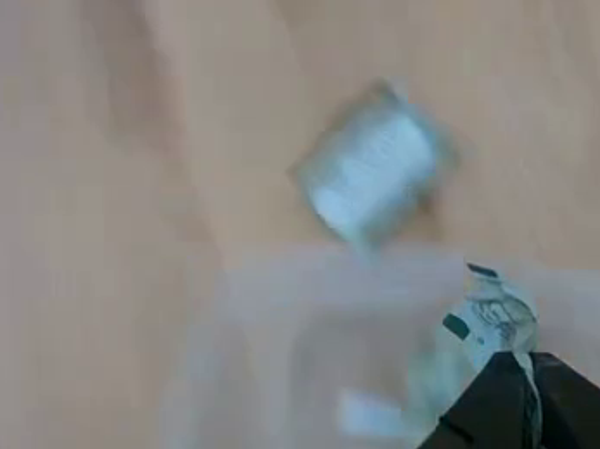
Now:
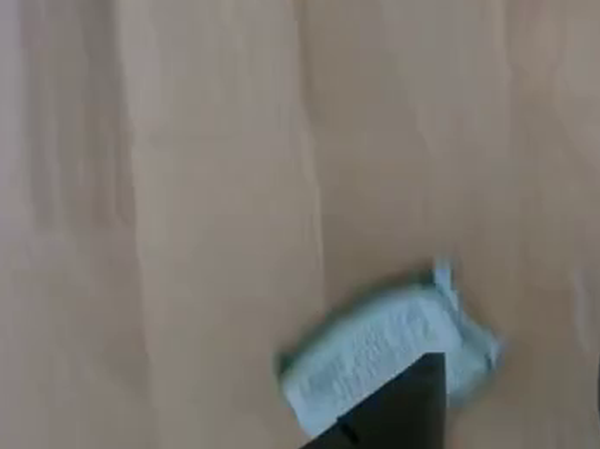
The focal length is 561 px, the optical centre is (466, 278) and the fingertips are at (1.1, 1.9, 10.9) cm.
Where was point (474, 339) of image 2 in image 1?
[433, 134]
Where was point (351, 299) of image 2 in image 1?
[336, 118]
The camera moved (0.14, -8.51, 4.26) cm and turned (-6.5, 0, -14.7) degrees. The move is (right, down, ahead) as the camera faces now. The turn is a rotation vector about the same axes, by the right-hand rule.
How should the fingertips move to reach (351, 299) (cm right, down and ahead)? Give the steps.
In image 1: (336, 118)
Lens distortion: small
Corrected for the turn = (336, 118) rotated by (6.5, 0, 14.7) degrees = (386, 18)
Parallax in y = 18 - 299 = -281 px
Pixels from centre = 18 - 278 = -260 px
Depth = (focal length * move down - pixels from centre * move ahead) / parallax = (561 * (-8.51) - (-260) * 4.26) / (-281) = (-4774.11 - (-1107.6)) / (-281) = -3666.51 / (-281) = 13.0 cm
Right of the camera = (x - centre x) * depth / focal length = (351 - 466) * 13.0 / 561 = -2.7 cm
Down from the camera = (y - centre y) * depth / focal length = (299 - 278) * 13.0 / 561 = 0.5 cm
Offset = (right, down, depth) - fingertips = (-2.7, 0.5, 13.0) - (1.1, 1.9, 10.9) = (-3.8, -1.4, 2.1) cm
Is that point where the fingertips would close? no
